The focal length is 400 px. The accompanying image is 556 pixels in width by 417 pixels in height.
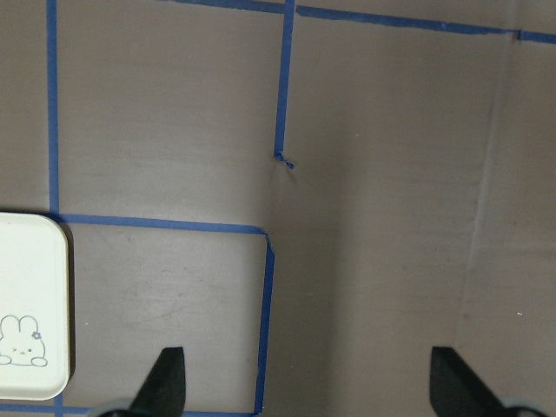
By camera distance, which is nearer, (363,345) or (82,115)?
(82,115)

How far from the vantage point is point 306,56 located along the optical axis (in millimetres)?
432

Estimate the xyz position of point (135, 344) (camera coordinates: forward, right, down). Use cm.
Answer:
(47.7, -17.2, 15.9)

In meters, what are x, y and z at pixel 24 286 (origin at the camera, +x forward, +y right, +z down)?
(0.455, -0.289, 0.086)

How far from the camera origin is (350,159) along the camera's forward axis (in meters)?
0.46

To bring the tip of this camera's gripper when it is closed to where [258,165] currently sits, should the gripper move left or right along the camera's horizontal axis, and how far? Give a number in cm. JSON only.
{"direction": "left", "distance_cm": 3.7}

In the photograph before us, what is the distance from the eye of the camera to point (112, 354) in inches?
18.82

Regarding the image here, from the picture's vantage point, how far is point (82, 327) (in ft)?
1.54

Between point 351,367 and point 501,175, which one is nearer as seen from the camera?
point 501,175

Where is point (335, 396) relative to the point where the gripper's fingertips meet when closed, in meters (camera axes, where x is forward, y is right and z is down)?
(0.346, 0.057, 0.177)

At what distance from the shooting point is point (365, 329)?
49.3 centimetres

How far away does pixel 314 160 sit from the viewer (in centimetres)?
45.2

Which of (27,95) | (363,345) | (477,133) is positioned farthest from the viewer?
(363,345)

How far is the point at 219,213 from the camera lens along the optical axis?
1.496 ft

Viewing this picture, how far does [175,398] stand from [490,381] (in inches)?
20.33

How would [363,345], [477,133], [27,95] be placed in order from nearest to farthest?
[27,95] < [477,133] < [363,345]

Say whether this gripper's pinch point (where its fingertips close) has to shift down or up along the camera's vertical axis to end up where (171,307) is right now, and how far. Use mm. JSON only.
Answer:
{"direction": "down", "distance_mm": 56}

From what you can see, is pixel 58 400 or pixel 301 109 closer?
pixel 301 109

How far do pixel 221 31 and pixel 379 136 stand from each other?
0.20m

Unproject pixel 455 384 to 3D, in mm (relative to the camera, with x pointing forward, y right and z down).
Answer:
(125, 54, 54)

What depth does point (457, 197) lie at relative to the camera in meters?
0.47

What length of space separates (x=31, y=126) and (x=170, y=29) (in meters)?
0.18

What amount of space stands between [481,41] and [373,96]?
0.13 m

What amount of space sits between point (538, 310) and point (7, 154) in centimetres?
64.8

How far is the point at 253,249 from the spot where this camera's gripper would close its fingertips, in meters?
0.31

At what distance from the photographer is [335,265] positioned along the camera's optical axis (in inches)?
18.73

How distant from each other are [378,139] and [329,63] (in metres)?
0.10
